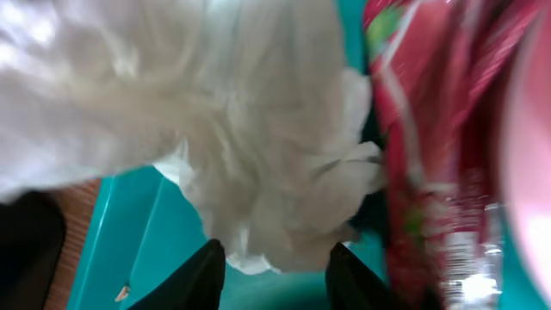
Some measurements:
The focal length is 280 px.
Operator: Toward which side of the frame must the red wrapper @ (430, 147) be moved to get to the crumpled white tissue @ (215, 120)? Say left or right.
Options: right | left
Robot: left
Operator: Is a 0.01m forward movement of the gripper going to overshoot the crumpled white tissue @ (215, 120) with the fingertips?
Options: Yes | No
Robot: No
